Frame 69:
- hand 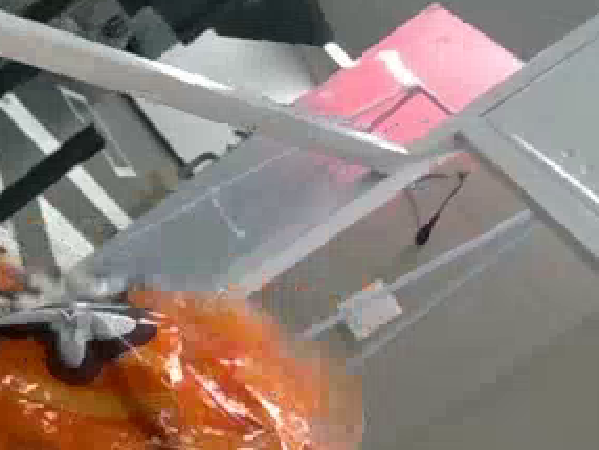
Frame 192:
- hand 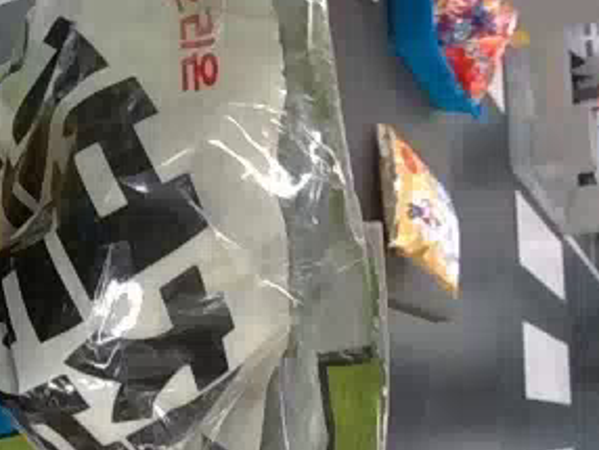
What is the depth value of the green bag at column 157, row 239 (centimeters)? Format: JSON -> {"estimate_cm": 15}
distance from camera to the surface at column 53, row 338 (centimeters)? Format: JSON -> {"estimate_cm": 15}
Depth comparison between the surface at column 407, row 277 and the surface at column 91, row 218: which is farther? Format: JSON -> {"estimate": "surface at column 407, row 277"}
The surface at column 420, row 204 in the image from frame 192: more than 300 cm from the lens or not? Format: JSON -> {"estimate": false}
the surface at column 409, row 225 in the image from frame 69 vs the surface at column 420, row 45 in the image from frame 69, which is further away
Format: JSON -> {"estimate": "surface at column 420, row 45 in the image from frame 69"}
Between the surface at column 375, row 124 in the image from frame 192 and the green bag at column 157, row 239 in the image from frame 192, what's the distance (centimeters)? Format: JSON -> {"estimate_cm": 108}
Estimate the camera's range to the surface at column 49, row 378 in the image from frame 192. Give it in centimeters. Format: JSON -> {"estimate_cm": 15}
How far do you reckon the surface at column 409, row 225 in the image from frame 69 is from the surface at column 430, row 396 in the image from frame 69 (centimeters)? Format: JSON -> {"estimate_cm": 44}
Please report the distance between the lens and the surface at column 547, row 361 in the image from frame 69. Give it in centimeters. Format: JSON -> {"estimate_cm": 163}
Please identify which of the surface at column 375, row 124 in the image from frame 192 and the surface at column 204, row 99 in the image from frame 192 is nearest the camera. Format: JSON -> {"estimate": "surface at column 204, row 99 in the image from frame 192"}
